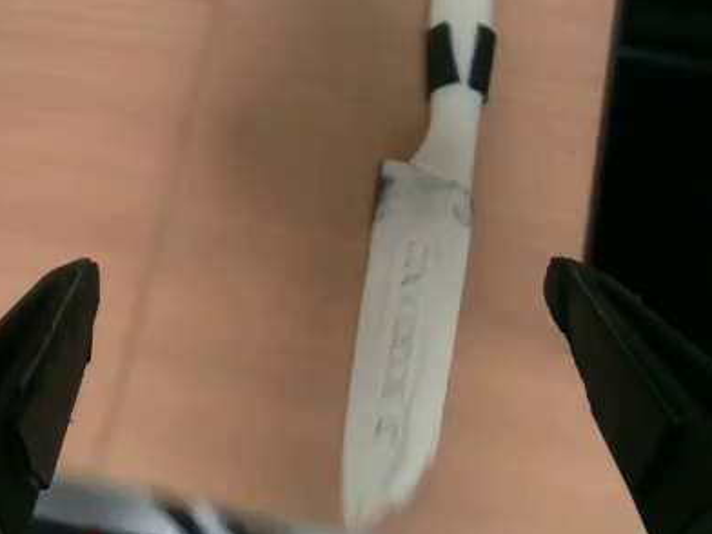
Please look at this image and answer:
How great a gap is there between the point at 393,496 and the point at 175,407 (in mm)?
107

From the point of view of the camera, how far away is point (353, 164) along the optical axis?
0.299 metres

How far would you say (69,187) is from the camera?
28.7cm

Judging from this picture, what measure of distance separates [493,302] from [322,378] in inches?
3.47

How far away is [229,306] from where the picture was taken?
0.280 meters

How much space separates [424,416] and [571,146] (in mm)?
152

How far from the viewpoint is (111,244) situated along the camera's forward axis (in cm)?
28.2

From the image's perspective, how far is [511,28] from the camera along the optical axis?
32.0 centimetres

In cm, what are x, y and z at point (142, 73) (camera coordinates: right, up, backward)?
(-11.2, 10.2, -30.2)

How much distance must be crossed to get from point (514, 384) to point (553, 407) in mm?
20

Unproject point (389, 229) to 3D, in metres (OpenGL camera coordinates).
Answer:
(0.014, 0.017, -0.279)

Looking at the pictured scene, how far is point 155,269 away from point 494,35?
0.204 metres

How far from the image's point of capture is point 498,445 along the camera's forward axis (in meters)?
0.278

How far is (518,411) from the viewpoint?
282mm

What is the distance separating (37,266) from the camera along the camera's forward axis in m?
0.277

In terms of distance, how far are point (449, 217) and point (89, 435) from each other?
0.196 m

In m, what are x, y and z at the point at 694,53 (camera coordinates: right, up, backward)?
(0.167, 0.106, -0.321)

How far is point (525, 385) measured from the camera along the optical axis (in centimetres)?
28.4
